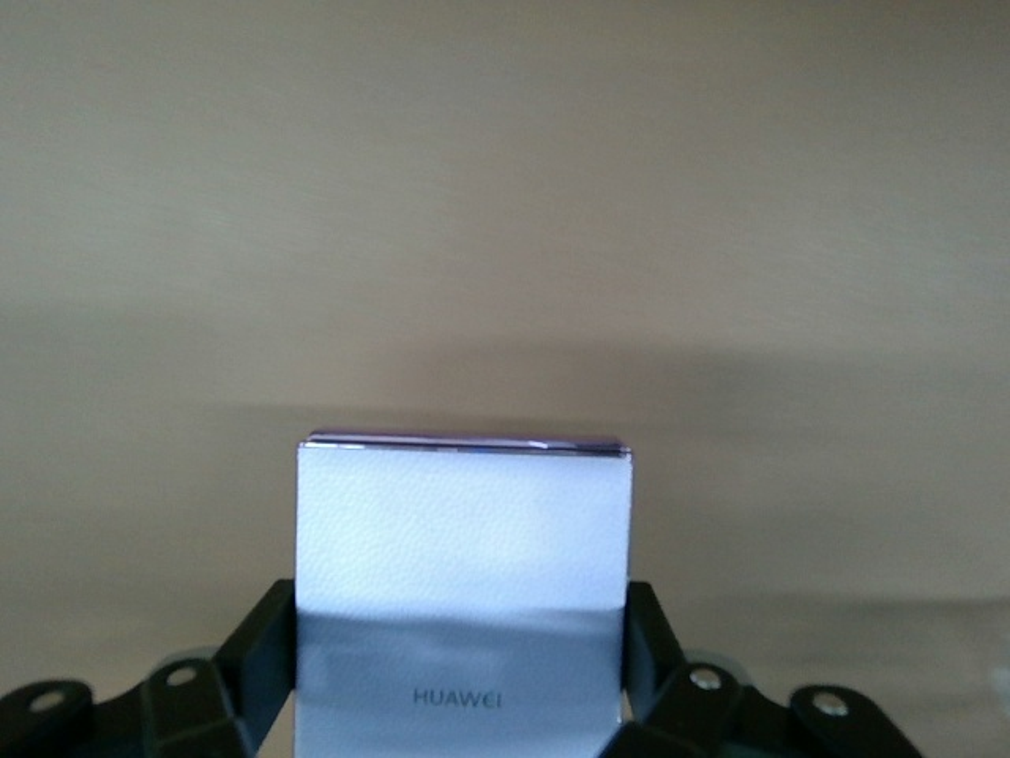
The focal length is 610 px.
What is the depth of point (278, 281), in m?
0.213
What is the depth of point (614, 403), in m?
0.222
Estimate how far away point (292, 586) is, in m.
0.145
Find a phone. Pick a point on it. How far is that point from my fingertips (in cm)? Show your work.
Where the fingertips would meet: pixel (468, 603), depth ≈ 16.4 cm
Phone: pixel (461, 564), depth ≈ 13.4 cm
Ahead = object depth - fingertip depth = 13.4 - 16.4 = -3.0 cm
Right of the fingertips ≈ 0.0 cm
Down from the fingertips ≈ -2.0 cm
Total distance = sqrt(ahead^2 + right^2 + down^2) = sqrt((-3.0)^2 + 0.0^2 + (-2.0)^2) = 3.6 cm
